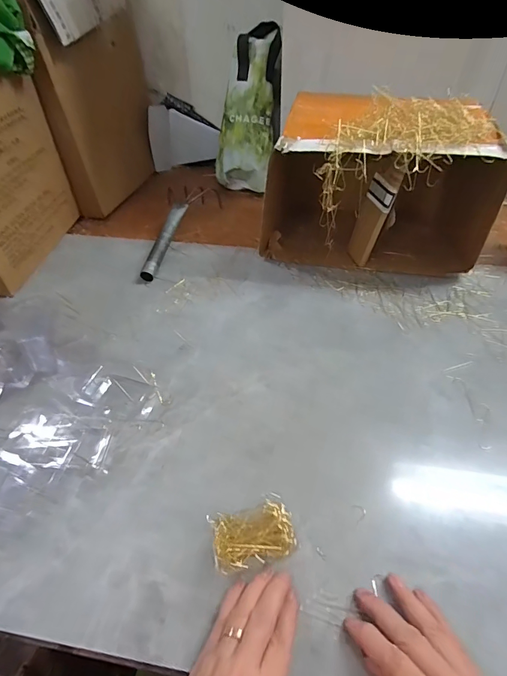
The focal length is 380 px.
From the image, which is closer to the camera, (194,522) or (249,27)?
(194,522)

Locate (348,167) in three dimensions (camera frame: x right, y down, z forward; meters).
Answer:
(0.134, -0.241, 0.530)

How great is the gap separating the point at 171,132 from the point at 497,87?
2.511 ft

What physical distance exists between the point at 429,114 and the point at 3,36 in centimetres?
62.7

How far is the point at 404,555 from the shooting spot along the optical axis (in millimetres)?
348

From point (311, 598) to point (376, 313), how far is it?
0.39m

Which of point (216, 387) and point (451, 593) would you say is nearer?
point (451, 593)

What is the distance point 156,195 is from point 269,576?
0.82 m

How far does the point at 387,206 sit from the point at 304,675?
1.895 ft

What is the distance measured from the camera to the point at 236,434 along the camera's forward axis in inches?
17.31

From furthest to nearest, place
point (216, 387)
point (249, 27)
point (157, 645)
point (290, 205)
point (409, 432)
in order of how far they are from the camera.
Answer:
point (249, 27), point (290, 205), point (216, 387), point (409, 432), point (157, 645)

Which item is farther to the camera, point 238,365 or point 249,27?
point 249,27

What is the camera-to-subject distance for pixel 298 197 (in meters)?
0.77

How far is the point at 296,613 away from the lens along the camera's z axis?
308mm

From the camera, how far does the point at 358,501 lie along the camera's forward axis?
1.262 ft

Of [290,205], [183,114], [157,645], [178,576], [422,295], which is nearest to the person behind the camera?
[157,645]

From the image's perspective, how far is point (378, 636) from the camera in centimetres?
28.4

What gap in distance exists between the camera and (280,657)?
27.5 centimetres

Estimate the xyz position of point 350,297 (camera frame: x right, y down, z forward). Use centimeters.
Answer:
(15.8, -6.6, 60.9)

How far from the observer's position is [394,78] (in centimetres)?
76.0

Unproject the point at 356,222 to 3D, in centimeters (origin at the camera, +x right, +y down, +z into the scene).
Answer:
(18.1, -20.3, 66.1)

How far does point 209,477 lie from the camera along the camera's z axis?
0.40 m

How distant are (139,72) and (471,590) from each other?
1.10 meters
